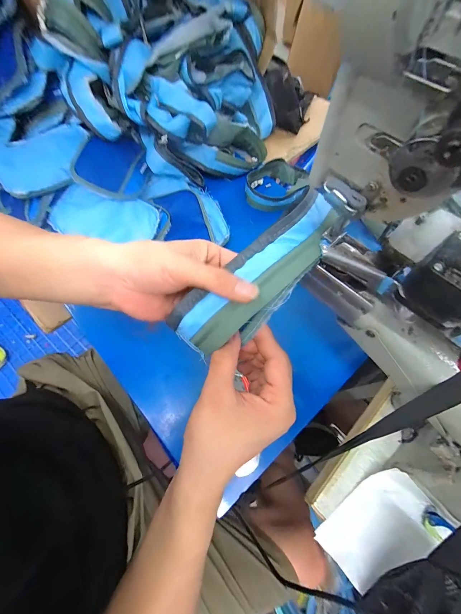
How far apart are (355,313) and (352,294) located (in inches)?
0.86

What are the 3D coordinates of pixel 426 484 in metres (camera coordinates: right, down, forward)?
(0.209, 0.190, 0.286)

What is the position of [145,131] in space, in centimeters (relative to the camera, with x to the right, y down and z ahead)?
(-19.1, -39.7, 60.7)

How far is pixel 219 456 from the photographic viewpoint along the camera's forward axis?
207 millimetres

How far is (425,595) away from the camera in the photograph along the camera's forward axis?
241 mm

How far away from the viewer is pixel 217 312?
0.225 m

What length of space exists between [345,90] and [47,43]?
631 millimetres

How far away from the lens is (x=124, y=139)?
2.010ft

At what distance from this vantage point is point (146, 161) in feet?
1.936

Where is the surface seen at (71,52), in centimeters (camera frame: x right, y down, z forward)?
(-29.4, -47.2, 49.9)

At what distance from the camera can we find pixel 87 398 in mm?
460

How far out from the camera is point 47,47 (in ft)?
1.611

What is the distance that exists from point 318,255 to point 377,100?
0.129 m

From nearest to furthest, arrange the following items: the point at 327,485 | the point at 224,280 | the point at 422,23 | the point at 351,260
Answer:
the point at 422,23, the point at 224,280, the point at 351,260, the point at 327,485

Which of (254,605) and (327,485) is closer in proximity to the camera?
(327,485)

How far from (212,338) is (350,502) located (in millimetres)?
288

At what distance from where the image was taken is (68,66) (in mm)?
519

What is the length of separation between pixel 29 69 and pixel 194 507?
79.5cm

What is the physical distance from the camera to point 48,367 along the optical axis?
51.3cm

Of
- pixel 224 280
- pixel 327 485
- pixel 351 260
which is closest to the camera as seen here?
pixel 224 280

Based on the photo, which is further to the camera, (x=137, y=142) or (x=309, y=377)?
(x=137, y=142)

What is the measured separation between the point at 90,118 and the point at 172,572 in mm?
703

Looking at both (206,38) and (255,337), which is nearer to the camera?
(255,337)
